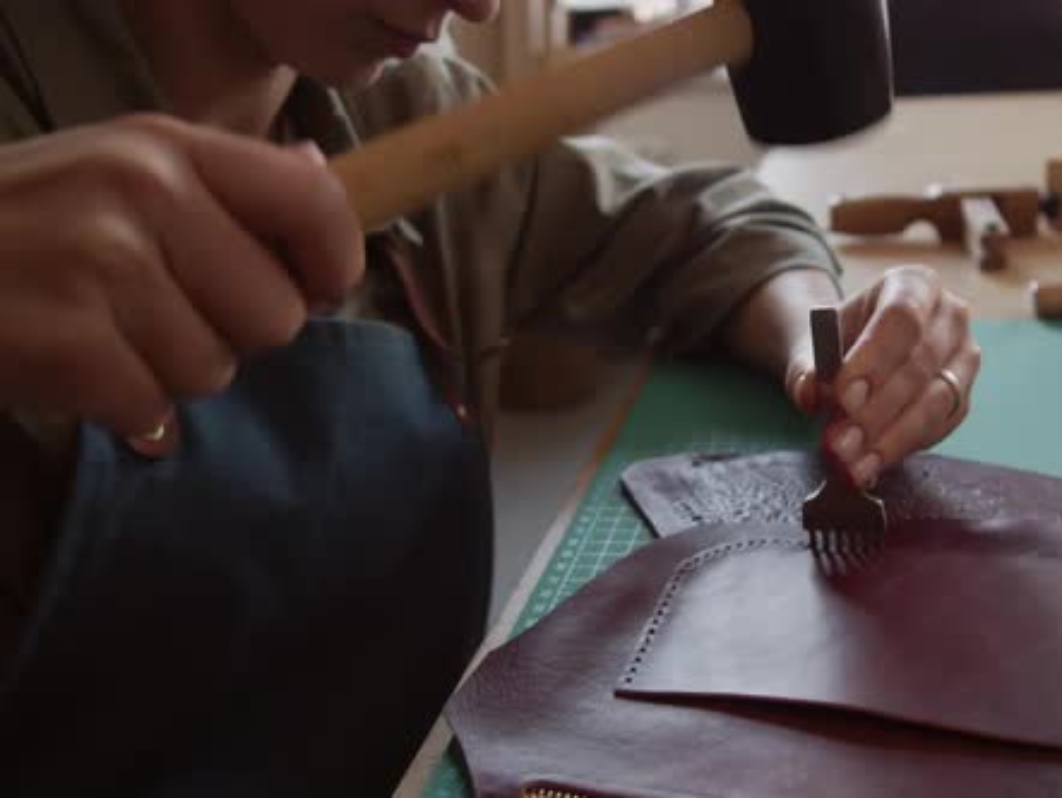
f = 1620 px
Can u tell how long the small metal tool @ (837, 491) is
(in centimeters) Digits only.

10.0

What is the depth value of the small metal tool @ (837, 491), in centimeters? Digits only.

65.1

the small metal tool @ (837, 491) how wide
(in centimeters) Digits only.

2.1

Let me know the depth of the dark brown leather piece @ (899, 491). (in centimeters) Digits only.

69.3

Between the small metal tool @ (837, 491) and the dark brown leather piece @ (899, 491), how far is it, in centimeters? Digits only.

5.2

